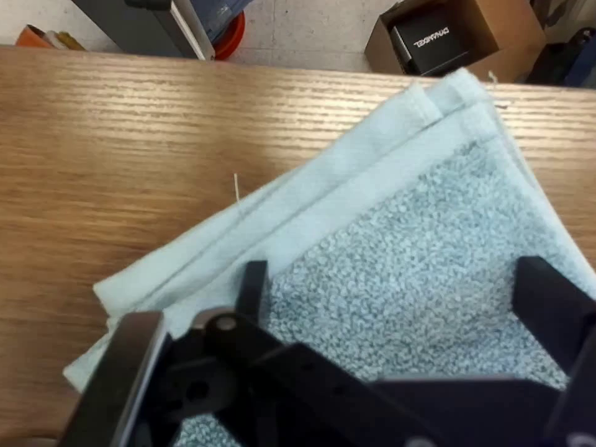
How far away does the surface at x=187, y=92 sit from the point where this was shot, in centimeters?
18.2 centimeters
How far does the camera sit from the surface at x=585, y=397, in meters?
0.078 meters
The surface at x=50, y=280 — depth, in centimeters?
18.2 centimeters
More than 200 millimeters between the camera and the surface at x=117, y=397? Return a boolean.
false
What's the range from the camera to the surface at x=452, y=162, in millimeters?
158 millimeters
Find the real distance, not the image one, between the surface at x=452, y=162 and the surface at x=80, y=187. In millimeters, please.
142 millimeters
